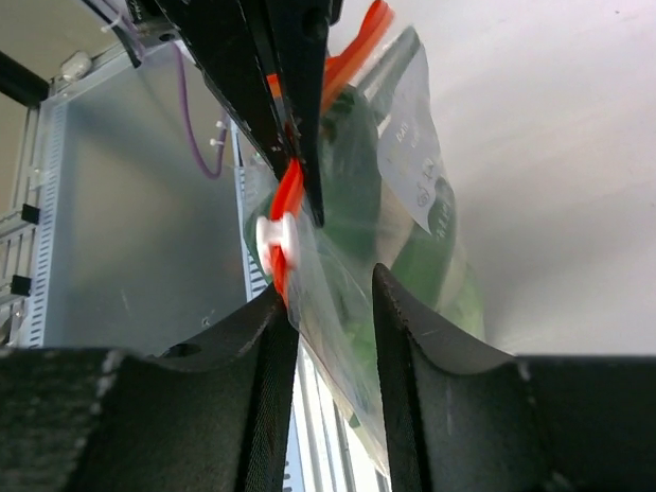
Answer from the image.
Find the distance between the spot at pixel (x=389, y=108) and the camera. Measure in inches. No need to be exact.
8 in
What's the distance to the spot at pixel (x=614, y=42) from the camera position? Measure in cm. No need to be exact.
39 cm
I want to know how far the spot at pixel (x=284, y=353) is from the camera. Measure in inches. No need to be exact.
4 in
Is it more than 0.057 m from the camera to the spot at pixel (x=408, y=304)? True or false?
True
